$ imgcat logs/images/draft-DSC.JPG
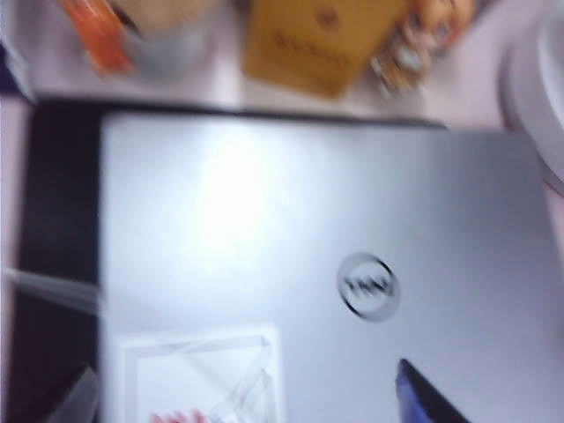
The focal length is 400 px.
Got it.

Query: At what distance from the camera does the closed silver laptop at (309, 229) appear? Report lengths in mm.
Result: 265
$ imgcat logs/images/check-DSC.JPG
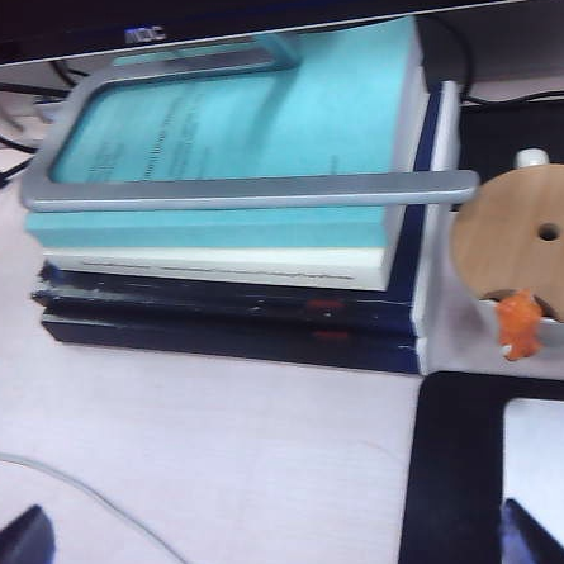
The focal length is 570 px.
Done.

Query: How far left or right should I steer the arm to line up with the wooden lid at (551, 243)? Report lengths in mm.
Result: right 120
